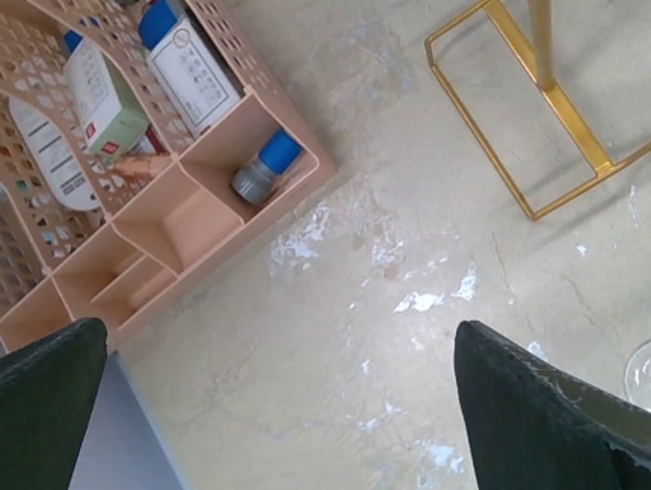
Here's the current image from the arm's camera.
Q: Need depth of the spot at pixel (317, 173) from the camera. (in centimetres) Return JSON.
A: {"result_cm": 47.7}
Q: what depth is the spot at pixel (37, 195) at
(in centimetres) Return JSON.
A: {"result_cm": 55.6}
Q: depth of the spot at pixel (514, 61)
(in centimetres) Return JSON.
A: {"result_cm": 45.2}
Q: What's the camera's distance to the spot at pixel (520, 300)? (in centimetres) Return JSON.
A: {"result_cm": 45.1}
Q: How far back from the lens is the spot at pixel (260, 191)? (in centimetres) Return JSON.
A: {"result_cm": 50.0}
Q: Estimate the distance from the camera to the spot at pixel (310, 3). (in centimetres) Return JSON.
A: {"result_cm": 51.4}
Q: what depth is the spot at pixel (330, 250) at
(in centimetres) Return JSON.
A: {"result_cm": 50.6}
